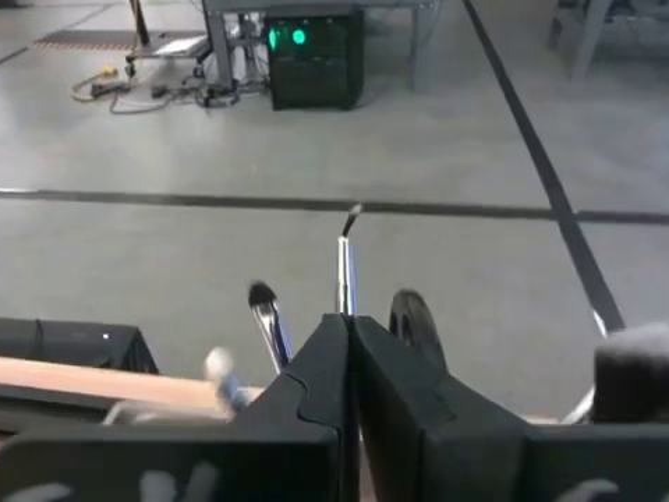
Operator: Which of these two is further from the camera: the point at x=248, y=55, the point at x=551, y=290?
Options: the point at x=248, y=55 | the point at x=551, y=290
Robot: the point at x=248, y=55
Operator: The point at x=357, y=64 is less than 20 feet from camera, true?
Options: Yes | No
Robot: Yes
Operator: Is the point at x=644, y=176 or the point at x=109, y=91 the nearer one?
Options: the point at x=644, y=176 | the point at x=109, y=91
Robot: the point at x=644, y=176
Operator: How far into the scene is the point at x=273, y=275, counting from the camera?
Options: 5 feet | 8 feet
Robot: 5 feet
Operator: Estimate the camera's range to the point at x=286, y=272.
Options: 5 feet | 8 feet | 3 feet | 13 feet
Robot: 5 feet
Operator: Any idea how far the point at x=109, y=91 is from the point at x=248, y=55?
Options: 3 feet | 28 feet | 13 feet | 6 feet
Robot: 3 feet
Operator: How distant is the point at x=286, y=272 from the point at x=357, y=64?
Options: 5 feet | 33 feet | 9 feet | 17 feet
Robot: 5 feet
